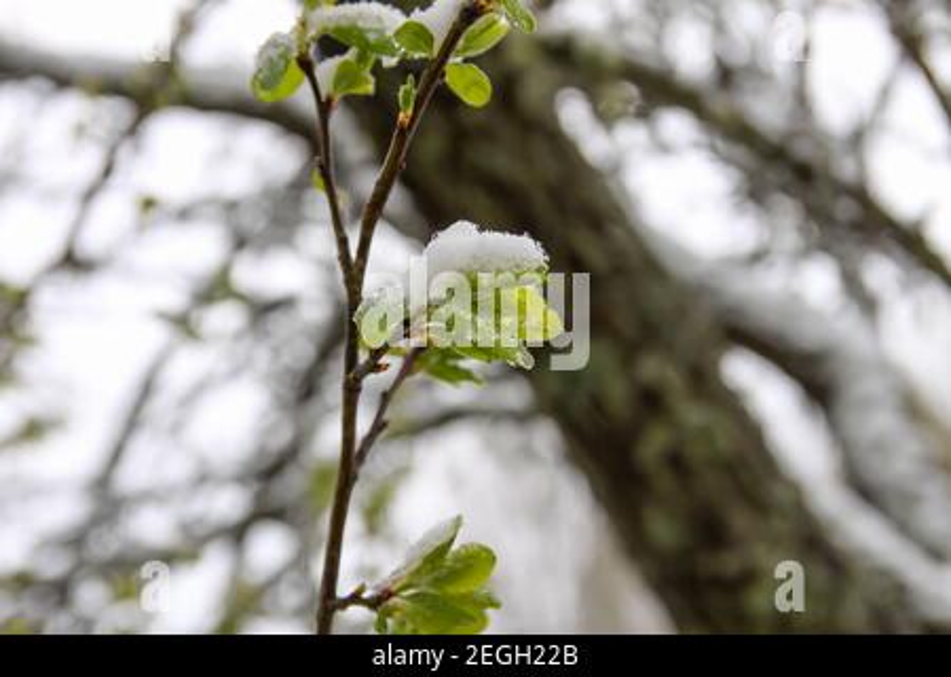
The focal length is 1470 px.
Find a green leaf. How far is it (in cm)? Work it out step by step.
Position in the image: (440, 614)
Edges: (392, 614), (487, 616)
Size in pixels = sqrt((487 - 392)**2 + (616 - 614)**2) = 95 px
True size ~ 2.0 cm
Depth = focal length * true size / size in pixels = 1470 * 2.0 / 95 = 30.9 cm
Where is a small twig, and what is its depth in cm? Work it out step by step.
Position in the image: (328, 172)
Edges: (309, 56), (351, 295)
Size in pixels = sqrt((351 - 309)**2 + (295 - 56)**2) = 243 px
True size ~ 4.9 cm
Depth = focal length * true size / size in pixels = 1470 * 4.9 / 243 = 29.6 cm
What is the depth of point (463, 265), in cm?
28.4
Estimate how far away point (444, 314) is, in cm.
28.1
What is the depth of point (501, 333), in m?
0.281
